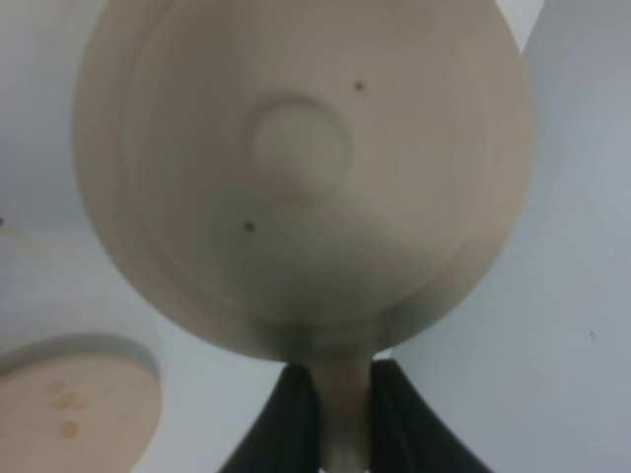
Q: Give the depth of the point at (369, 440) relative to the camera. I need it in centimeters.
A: The point at (369, 440) sits about 10.6 cm away.
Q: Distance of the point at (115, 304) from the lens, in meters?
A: Approximately 0.231 m.
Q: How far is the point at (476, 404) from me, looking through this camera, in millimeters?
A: Estimated at 460 mm.
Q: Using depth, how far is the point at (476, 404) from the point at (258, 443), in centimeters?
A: I get 40.9 cm.
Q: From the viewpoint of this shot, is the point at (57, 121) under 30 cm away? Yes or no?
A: Yes
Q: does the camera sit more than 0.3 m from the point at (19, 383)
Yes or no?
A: No
